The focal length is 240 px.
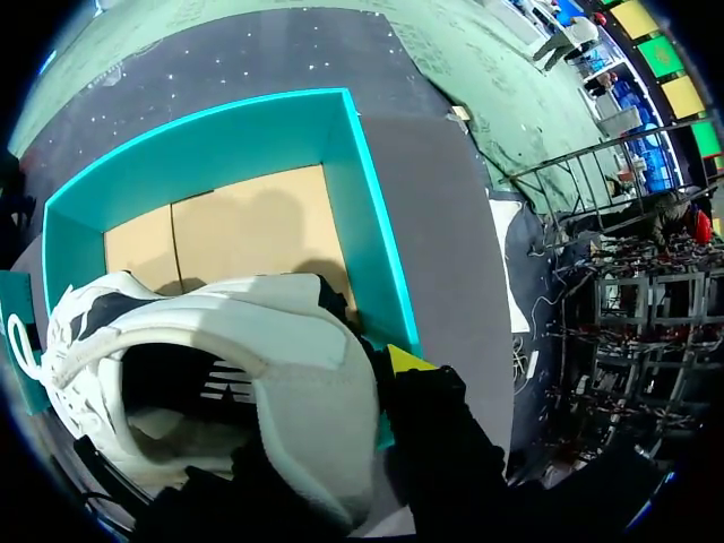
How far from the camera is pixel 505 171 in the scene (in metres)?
1.445

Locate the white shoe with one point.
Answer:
[273,362]

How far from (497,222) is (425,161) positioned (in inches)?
25.10

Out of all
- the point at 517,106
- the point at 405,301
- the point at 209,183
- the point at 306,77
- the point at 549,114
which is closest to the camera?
the point at 405,301

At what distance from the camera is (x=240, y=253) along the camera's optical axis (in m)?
0.255

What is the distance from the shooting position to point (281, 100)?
0.496 ft

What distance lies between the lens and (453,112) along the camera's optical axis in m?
1.380

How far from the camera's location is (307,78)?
44.75 inches

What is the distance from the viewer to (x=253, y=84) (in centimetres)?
103.8

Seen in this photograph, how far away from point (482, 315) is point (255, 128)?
403 millimetres

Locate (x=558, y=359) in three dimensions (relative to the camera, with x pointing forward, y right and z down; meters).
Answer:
(1.583, 1.799, 0.929)

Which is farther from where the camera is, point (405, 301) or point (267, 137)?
point (267, 137)

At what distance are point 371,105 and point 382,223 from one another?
139.9 cm

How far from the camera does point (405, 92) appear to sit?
51.74 inches

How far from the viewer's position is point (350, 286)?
0.292 metres

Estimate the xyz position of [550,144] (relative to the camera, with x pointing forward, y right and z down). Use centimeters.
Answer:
(181.9, 199.8, -127.3)

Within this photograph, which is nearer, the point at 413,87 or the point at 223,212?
the point at 223,212

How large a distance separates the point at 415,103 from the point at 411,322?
5.309 feet
